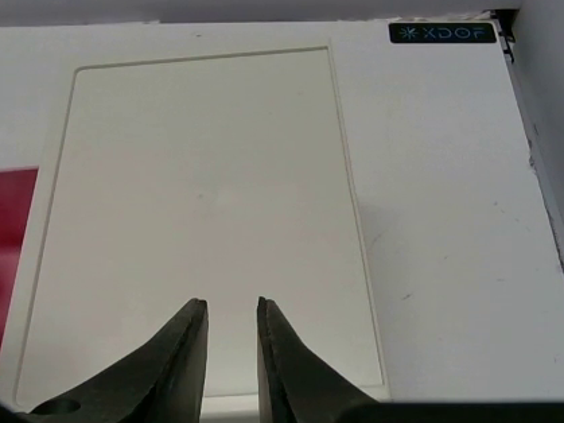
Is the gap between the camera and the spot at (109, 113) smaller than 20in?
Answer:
Yes.
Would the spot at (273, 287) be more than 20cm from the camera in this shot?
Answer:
Yes.
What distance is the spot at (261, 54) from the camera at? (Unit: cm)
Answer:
33.2cm or so.
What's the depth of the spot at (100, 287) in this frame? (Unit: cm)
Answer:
Around 24.2cm.
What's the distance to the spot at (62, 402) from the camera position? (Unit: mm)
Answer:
74mm.
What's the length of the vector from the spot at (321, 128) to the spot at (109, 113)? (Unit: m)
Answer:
Close to 0.123m.
